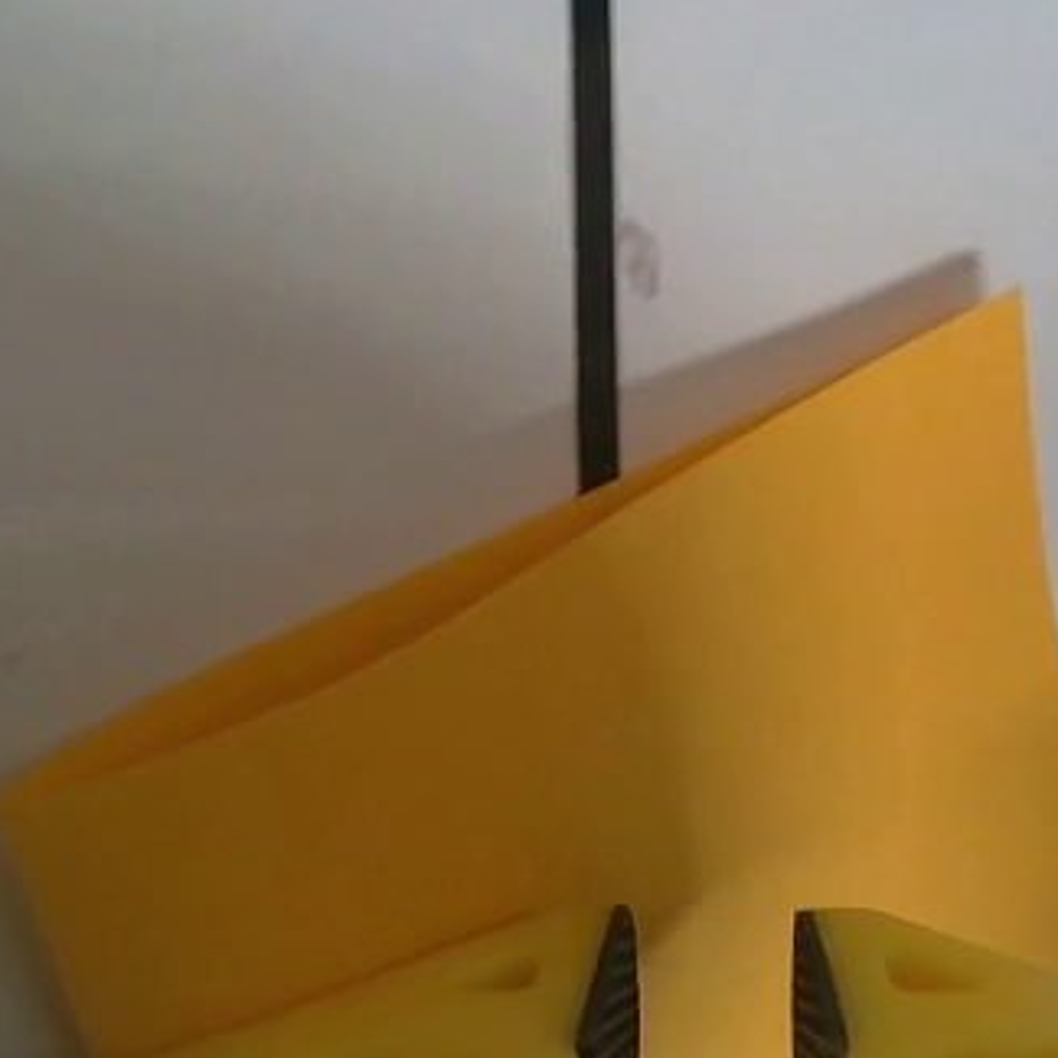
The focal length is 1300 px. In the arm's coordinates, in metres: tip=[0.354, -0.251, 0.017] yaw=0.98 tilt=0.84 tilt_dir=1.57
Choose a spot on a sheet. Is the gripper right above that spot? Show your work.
Sheet: at (736, 651)
Spot straight below the gripper: (644, 934)
Gap right in the image ≈ 0.009 m
Gap up in the image ≈ 0.021 m
Image right, in the arm's axes = (cos(yaw), sin(yaw)) = (cos(0.98), sin(0.98)) = (0.557, 0.830)
Image up, in the arm's axes = (-sin(yaw), cos(yaw)) = (-0.830, 0.557)
Move = gap right · image right + gap up · image up = 0.009 · (0.557, 0.830) + 0.021 · (-0.830, 0.557) = (-0.012, 0.019) m
New position = tip + move = (0.354, -0.251) + (-0.012, 0.019) = (0.342, -0.232) m
Length of the move = √((-0.012)² + 0.019²) = 0.022 m
Lined up (within 0.02 m)? 0.022 ≥ 0.02, so no
